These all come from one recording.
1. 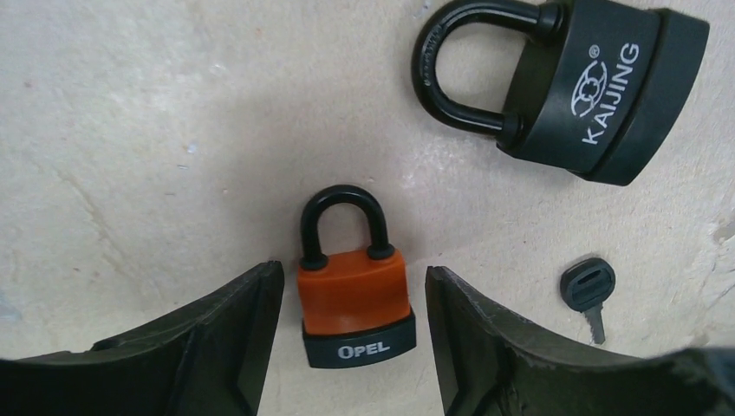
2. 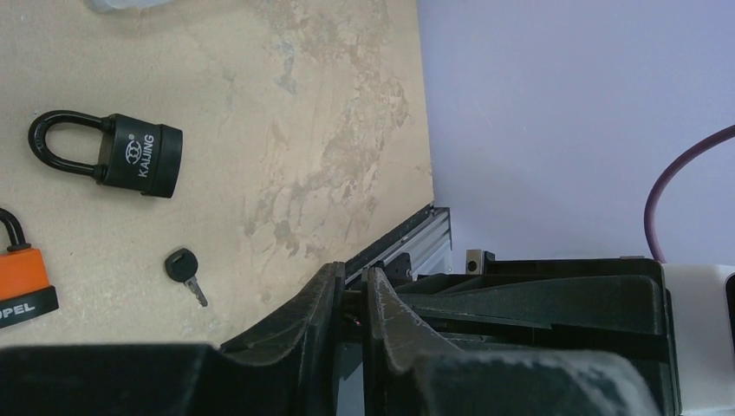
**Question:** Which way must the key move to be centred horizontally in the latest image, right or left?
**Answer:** right

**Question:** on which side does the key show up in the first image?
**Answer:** right

